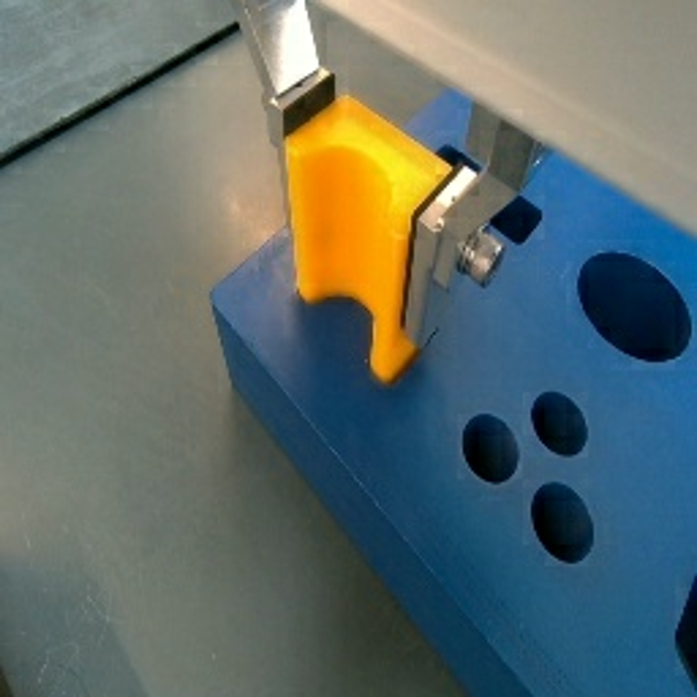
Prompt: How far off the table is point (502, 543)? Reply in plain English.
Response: It's 2.1 inches up.

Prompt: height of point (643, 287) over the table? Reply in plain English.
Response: Its height is 1.7 inches.

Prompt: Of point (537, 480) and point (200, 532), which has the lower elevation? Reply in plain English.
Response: It's point (200, 532).

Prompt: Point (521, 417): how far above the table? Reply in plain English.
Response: Its height is 2.1 inches.

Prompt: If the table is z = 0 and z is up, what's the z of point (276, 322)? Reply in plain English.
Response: It's 2.0 inches up.

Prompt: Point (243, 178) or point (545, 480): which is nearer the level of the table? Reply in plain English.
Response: It's point (243, 178).

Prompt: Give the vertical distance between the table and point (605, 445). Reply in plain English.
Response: Its height is 2.0 inches.

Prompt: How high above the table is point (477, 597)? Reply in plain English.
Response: It's 2.0 inches up.

